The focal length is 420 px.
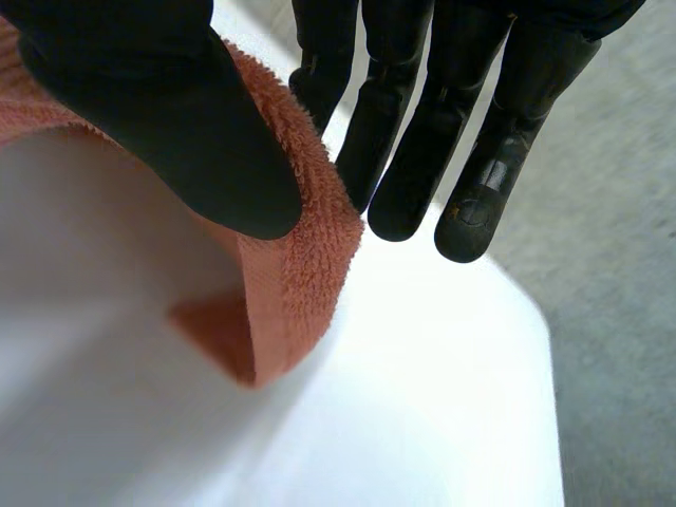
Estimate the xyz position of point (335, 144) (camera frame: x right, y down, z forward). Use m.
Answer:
(0.002, -0.150, 0.589)

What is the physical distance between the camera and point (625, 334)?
0.648 m

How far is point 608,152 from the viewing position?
1.848 ft

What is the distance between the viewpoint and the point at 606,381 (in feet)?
2.262

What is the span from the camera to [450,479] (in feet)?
1.026

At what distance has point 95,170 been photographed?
281 mm

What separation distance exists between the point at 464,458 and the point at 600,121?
47.7 centimetres

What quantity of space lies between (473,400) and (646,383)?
46.6 cm

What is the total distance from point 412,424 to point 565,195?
1.479 feet

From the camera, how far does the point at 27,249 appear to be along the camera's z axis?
22.2 cm

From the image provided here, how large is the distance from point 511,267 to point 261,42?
0.534 meters

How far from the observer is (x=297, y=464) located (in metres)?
0.241

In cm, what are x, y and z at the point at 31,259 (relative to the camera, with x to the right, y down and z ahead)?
(-16.2, 0.5, 22.0)

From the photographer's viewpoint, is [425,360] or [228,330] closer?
[228,330]

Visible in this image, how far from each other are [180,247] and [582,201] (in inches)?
22.27

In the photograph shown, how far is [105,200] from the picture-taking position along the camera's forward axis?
10.69 inches

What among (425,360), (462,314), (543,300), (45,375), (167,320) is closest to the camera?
(45,375)

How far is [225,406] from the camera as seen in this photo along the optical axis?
0.773ft

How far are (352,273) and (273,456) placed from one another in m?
0.192

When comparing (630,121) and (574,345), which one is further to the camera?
(574,345)

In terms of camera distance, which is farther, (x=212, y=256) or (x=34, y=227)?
(x=212, y=256)

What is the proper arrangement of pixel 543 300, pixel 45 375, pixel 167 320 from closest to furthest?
1. pixel 45 375
2. pixel 167 320
3. pixel 543 300

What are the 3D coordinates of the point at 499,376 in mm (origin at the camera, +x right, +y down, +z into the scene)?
(181, 139, 455)
